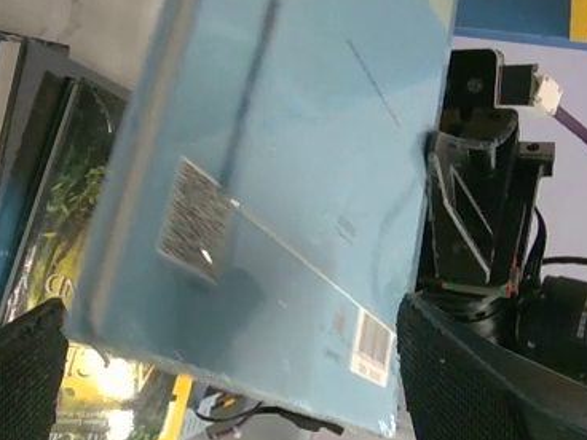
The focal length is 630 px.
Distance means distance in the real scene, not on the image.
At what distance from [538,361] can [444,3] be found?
0.203m

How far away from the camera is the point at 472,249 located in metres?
0.268

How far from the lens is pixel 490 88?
35.7cm

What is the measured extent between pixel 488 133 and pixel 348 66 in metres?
0.150

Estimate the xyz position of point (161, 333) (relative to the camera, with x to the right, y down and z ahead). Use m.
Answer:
(-0.024, 0.020, 0.110)

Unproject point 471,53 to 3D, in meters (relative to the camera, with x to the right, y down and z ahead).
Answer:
(0.099, -0.093, 0.360)

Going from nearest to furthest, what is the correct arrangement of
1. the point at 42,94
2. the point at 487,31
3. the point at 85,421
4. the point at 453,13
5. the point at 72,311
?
1. the point at 72,311
2. the point at 453,13
3. the point at 42,94
4. the point at 85,421
5. the point at 487,31

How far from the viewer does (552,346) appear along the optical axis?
0.342 meters

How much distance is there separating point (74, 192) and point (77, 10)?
12.9cm

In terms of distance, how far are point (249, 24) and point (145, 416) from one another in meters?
0.331

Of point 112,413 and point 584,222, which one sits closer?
point 112,413

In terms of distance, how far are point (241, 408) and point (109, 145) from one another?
0.465 metres

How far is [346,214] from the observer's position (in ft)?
0.580

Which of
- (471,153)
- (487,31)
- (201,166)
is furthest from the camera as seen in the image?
(487,31)

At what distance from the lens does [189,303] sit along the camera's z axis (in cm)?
11.7

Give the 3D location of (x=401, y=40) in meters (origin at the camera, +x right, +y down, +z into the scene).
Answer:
(0.035, -0.059, 0.209)

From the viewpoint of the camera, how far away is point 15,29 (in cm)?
34.7

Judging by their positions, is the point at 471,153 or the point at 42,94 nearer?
the point at 471,153

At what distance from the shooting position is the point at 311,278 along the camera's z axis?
160 mm

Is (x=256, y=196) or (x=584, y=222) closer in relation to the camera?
(x=256, y=196)

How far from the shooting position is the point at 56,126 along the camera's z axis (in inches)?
12.70

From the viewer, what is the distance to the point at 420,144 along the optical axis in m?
0.229

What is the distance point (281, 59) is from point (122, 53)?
1.029 ft
